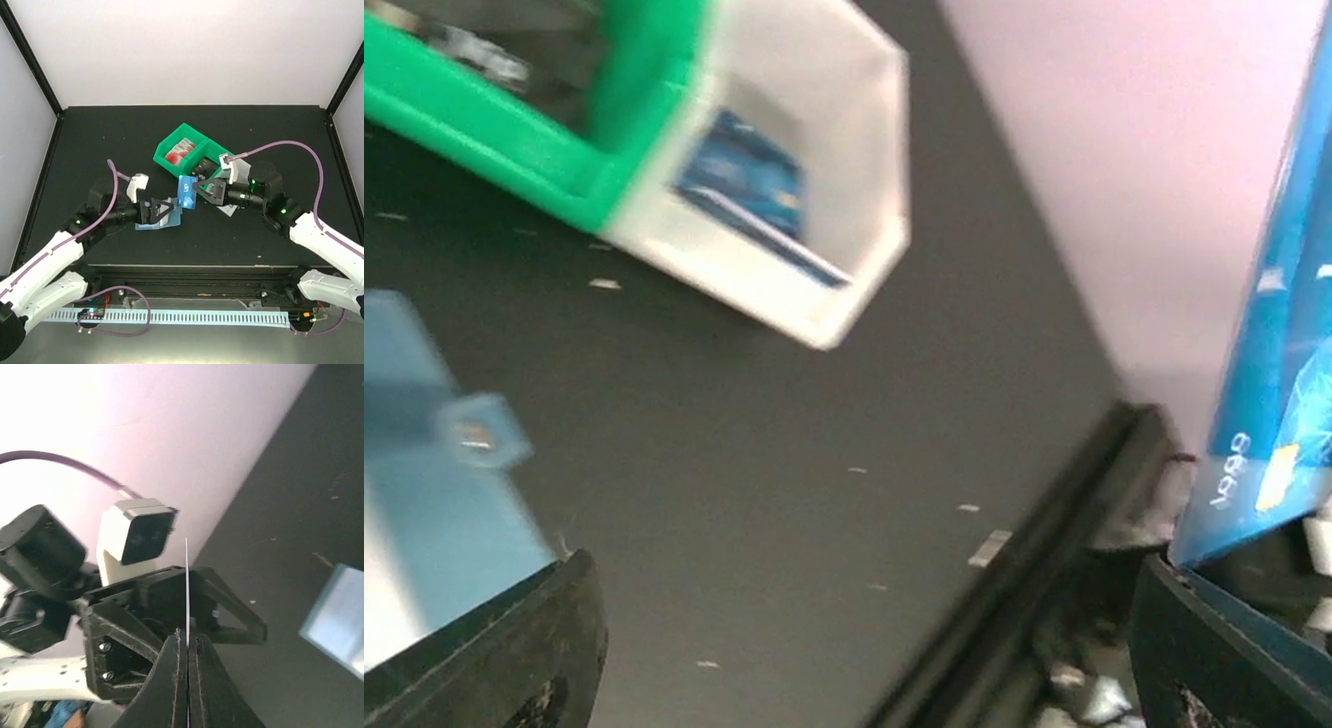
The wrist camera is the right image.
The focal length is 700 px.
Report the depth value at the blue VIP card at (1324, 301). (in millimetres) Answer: The blue VIP card at (1324, 301) is at a depth of 101 mm.
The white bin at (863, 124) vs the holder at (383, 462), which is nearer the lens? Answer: From the camera's viewpoint, the closer of the white bin at (863, 124) and the holder at (383, 462) is the holder.
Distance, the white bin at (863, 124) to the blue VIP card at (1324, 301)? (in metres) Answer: Straight-line distance, the white bin at (863, 124) to the blue VIP card at (1324, 301): 0.335 m.
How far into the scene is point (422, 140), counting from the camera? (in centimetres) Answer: Point (422, 140) is at a depth of 23.4 cm.
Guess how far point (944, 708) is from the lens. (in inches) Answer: The distance between the lens and point (944, 708) is 14.0 in.
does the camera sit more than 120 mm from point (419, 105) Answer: yes
